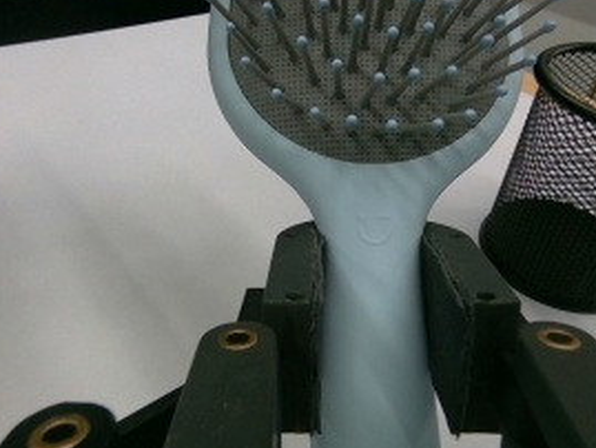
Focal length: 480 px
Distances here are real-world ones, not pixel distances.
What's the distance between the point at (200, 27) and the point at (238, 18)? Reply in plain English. About 16.9 inches, straight-line.
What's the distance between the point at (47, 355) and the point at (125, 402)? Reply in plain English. About 1.6 inches, straight-line.
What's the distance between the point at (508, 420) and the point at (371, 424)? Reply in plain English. About 0.9 inches, straight-line.
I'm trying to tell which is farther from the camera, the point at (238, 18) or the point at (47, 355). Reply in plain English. The point at (47, 355) is farther.
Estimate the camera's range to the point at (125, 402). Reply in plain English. It's roughly 7.2 inches from the lens.
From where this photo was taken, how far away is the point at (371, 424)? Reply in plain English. Somewhere near 3.2 inches.
